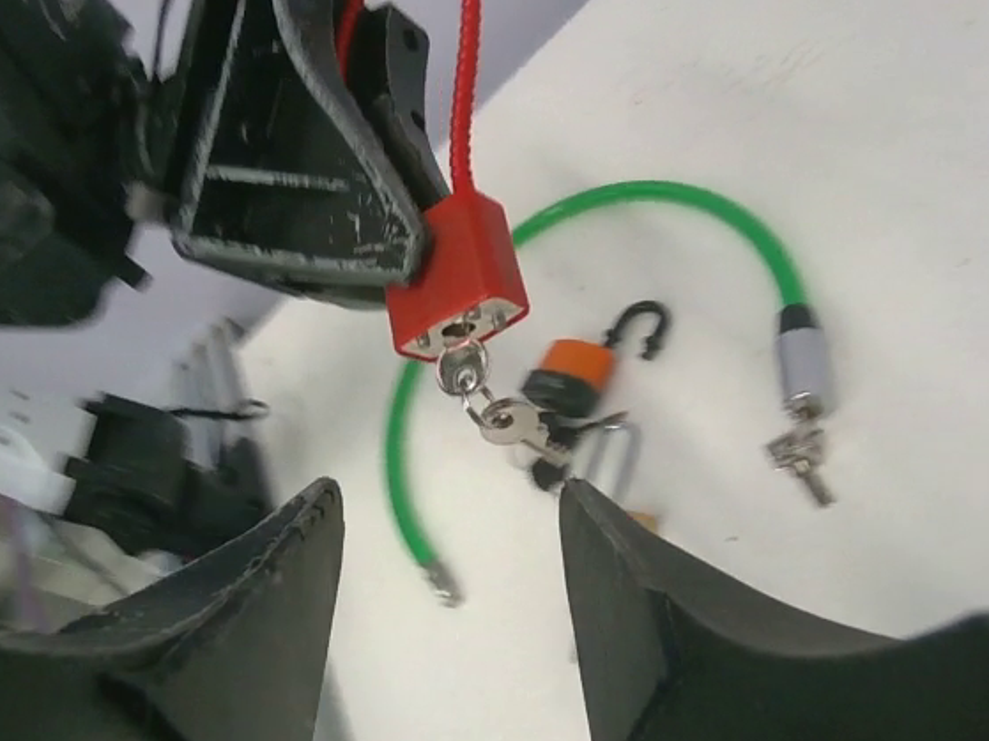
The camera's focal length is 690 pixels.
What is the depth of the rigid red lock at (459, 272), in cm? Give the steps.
Physical span ≈ 3.3 cm
Opposite edges: (385, 291), (516, 258)
Span in the image = √((516 - 385)² + (291 - 258)²) = 135 px
Distance from the camera = focal length × physical span / span in the image = 690 × 3.3 / 135 = 16.9 cm
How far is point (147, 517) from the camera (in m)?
0.451
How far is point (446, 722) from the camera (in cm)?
35.7
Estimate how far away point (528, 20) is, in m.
0.704
